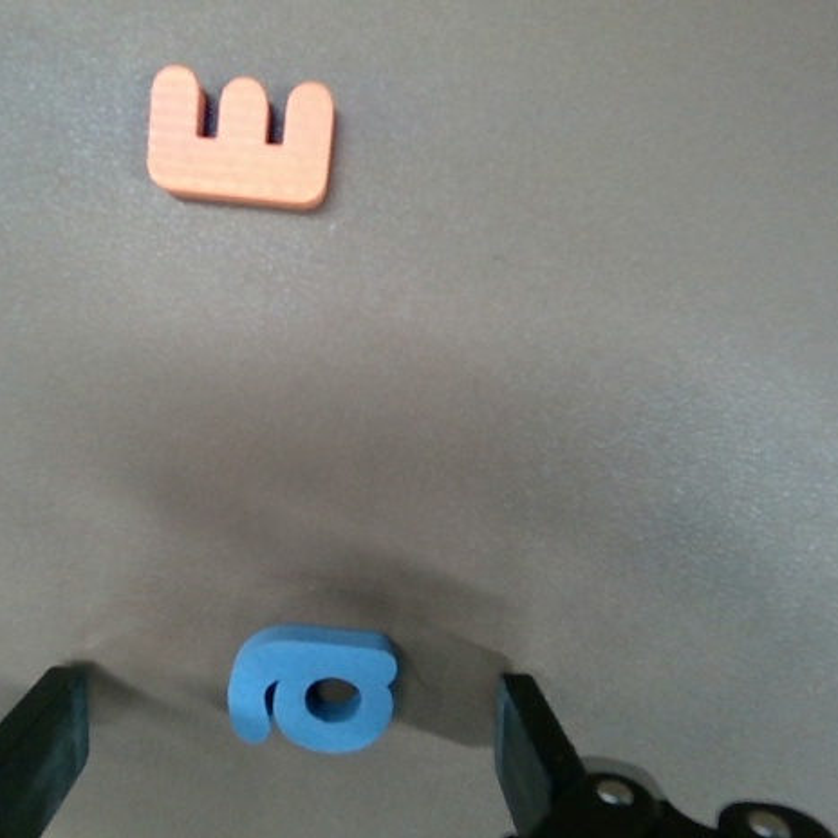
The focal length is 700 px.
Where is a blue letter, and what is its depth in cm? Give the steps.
Position in the image: (284, 663)
Endpoints: (230, 681), (392, 696)
Apparent size = sqrt((392 - 230)^2 + (696 - 681)^2) = 163 px
True size ≈ 3.3 cm
Depth = focal length * true size / apparent size = 700 * 3.3 / 163 = 14.2 cm
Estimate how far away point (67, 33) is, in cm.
12.5
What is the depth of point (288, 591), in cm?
14.4
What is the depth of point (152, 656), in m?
0.15
